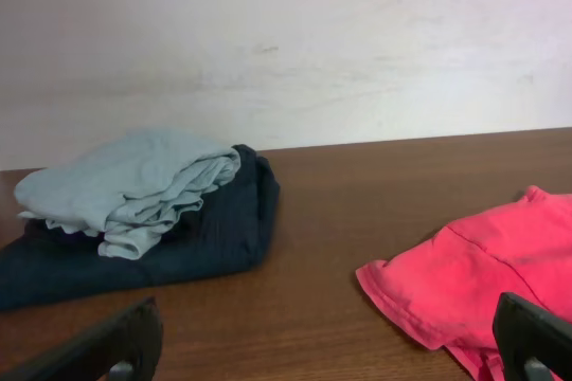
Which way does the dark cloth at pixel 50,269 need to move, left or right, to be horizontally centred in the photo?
Right.

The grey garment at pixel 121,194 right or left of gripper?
Left.

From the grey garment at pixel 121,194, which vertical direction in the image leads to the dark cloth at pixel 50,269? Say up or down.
Down.

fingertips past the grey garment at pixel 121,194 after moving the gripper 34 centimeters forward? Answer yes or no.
Yes.

